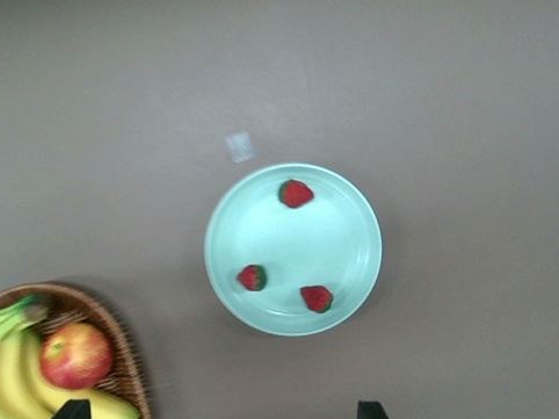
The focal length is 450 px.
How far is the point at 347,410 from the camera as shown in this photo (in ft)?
1.792

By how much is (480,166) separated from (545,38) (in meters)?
0.150

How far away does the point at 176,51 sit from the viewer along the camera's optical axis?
0.510 metres

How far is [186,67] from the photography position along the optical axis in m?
0.511

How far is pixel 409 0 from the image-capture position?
1.676 ft

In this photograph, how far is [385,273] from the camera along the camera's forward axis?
21.03 inches

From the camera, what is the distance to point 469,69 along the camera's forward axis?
0.517m

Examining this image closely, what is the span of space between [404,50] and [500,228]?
0.755ft

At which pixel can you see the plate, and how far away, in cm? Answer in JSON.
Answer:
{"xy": [314, 241], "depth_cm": 52.5}

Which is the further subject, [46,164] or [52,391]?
[46,164]

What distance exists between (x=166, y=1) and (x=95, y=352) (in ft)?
1.305

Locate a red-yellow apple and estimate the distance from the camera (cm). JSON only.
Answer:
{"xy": [77, 356], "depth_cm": 46.7}

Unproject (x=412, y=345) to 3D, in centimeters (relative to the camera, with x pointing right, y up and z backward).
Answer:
(16.0, -16.4, -54.1)

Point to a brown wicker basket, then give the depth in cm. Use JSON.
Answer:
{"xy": [132, 389], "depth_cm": 52.1}

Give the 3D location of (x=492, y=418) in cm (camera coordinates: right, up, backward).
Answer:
(26.3, -25.8, -55.0)

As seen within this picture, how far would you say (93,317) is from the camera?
0.508m

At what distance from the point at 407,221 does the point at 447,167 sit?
0.074 m

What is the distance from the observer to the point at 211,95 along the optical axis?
51.4cm
